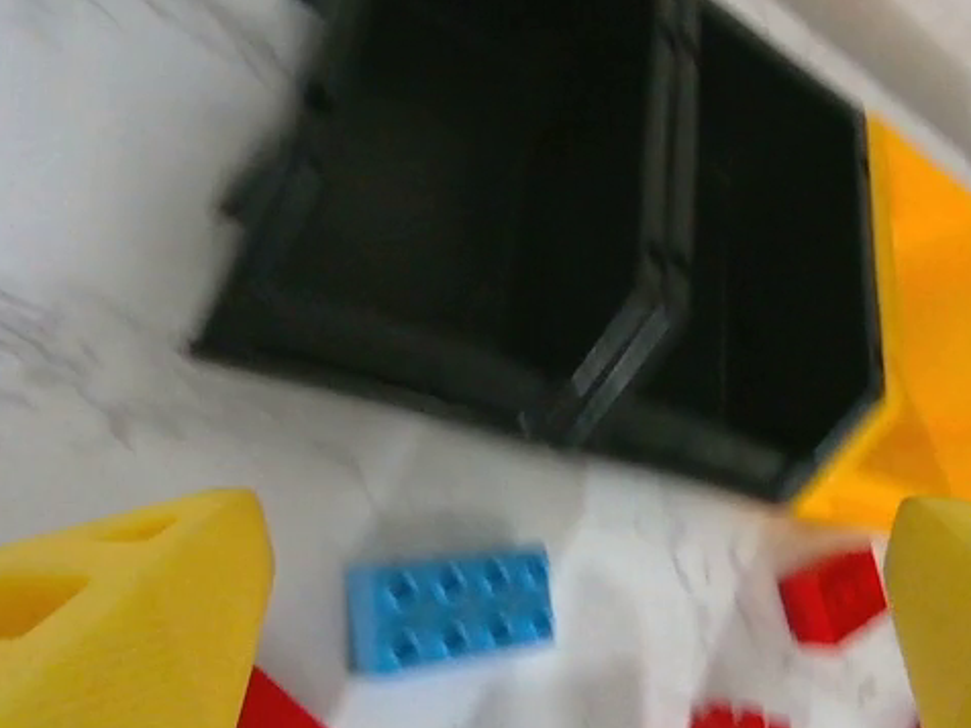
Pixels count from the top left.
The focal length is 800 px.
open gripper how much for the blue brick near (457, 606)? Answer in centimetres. 2.9 centimetres
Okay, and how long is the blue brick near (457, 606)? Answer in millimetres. 64 millimetres
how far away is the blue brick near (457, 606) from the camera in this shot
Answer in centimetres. 24.1 centimetres
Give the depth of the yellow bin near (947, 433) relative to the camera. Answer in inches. 16.0 inches
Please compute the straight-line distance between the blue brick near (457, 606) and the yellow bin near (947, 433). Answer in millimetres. 281 millimetres
